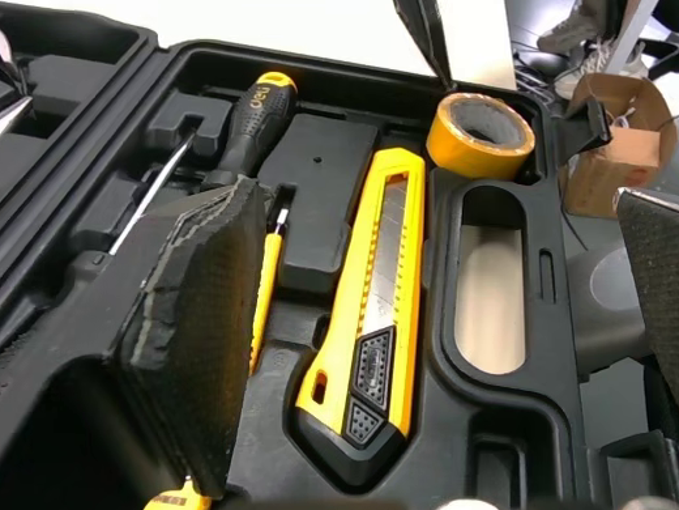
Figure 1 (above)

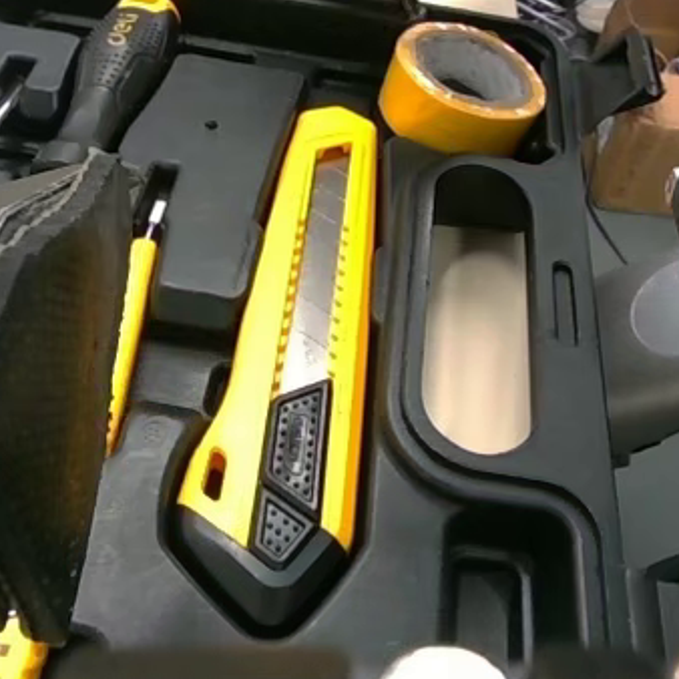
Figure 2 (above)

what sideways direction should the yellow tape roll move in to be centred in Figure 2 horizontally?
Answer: left
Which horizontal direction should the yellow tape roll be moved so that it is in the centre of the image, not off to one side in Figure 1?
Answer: left
